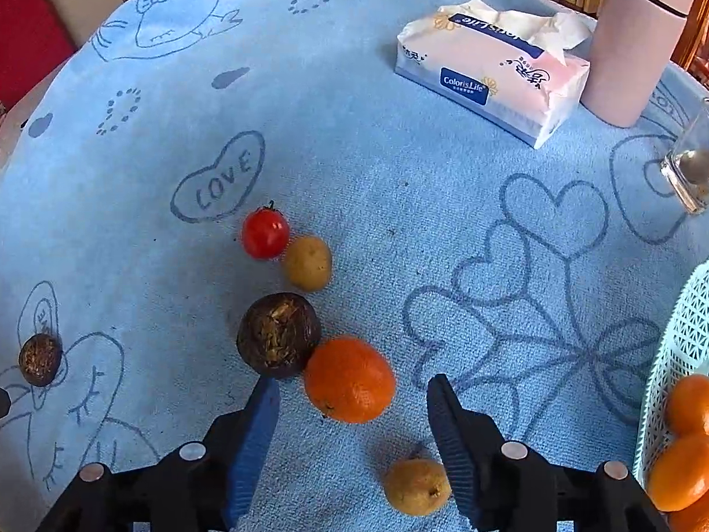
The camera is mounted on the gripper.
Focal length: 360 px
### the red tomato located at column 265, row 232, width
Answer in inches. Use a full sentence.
The width across the red tomato located at column 265, row 232 works out to 1.1 in.

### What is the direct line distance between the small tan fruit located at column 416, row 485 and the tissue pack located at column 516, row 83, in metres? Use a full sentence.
The tissue pack located at column 516, row 83 lies at a distance from the small tan fruit located at column 416, row 485 of about 0.224 m.

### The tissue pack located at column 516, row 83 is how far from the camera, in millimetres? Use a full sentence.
Seen from the camera, the tissue pack located at column 516, row 83 lies at a depth of 173 mm.

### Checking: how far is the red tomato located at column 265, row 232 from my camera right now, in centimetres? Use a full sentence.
The red tomato located at column 265, row 232 is at a depth of 17.9 cm.

